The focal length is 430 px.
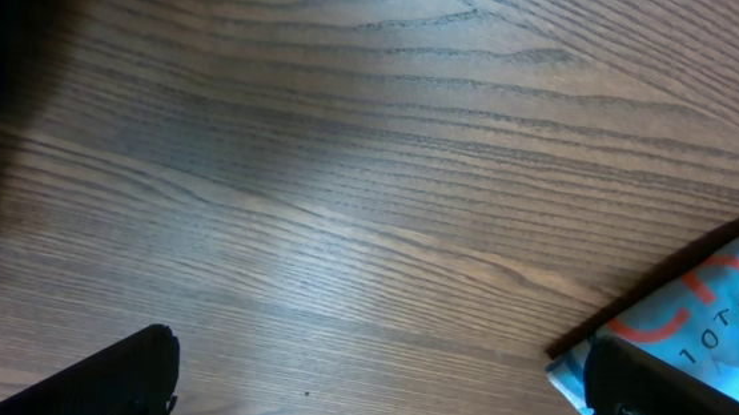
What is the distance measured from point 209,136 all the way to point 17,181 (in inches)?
3.78

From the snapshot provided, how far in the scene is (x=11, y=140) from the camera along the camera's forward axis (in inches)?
8.02

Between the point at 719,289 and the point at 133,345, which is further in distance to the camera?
the point at 719,289

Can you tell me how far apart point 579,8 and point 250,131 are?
16.6 cm

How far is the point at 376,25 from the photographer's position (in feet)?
0.630

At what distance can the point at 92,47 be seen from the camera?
187 millimetres

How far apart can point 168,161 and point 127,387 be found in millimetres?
156

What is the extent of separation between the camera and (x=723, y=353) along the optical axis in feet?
0.831

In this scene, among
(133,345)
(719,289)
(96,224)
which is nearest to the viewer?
(133,345)

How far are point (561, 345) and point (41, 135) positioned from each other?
33.4 cm

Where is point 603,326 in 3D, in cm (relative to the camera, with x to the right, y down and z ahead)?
(15.9, 8.1, 28.8)

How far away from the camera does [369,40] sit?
195mm

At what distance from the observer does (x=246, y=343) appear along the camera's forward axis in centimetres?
27.8

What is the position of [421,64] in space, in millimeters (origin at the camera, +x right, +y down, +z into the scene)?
(25, -68, 202)

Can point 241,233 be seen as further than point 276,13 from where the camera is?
Yes

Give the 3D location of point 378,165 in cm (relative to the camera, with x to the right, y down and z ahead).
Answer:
(0.5, -2.2, 22.5)

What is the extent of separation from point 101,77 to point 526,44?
0.195 m

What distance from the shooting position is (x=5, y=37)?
18.3 cm

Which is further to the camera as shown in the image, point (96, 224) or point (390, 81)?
point (96, 224)

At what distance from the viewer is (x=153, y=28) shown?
186mm

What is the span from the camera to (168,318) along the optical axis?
10.34 inches

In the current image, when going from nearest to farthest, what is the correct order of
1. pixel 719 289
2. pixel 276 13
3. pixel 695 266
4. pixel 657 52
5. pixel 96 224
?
pixel 276 13, pixel 657 52, pixel 96 224, pixel 719 289, pixel 695 266

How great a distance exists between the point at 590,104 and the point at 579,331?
168mm
